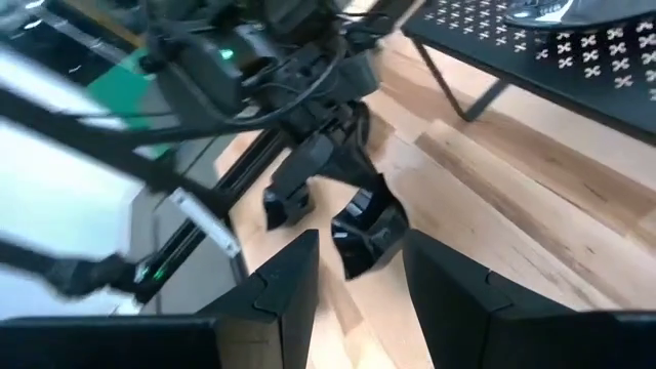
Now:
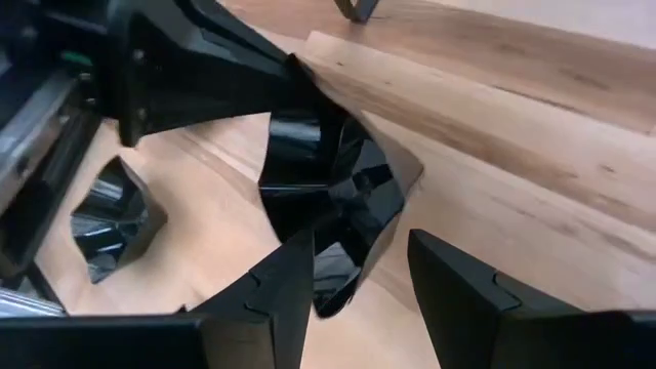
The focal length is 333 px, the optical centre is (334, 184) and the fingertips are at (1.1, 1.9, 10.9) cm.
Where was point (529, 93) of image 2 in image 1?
[558, 192]
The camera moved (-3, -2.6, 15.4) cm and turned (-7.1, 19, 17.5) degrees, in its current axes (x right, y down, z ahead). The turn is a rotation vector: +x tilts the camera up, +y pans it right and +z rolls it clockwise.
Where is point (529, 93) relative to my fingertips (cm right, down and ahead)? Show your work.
In image 1: (558, 192)
Lens distortion: small
Corrected for the turn = (558, 192) rotated by (7.1, -19, -17.5) degrees = (414, 109)
Parallax in x = 414 - 529 = -115 px
Pixels from centre = 414 - 334 = 80 px
Depth = (focal length * move right - pixels from centre * move ahead) / parallax = (333 * (-3) - 80 * 15.4) / (-115) = (-999 - 1232) / (-115) = -2231 / (-115) = 19.4 cm
Right of the camera = (x - centre x) * depth / focal length = (529 - 334) * 19.4 / 333 = 11.4 cm
Down from the camera = (y - centre y) * depth / focal length = (93 - 184) * 19.4 / 333 = -5.3 cm
From the fingertips = (right, down, depth) - fingertips = (11.4, -5.3, 19.4) - (1.1, 1.9, 10.9) = (10.3, -7.2, 8.5) cm
Is that point where the fingertips would close? no
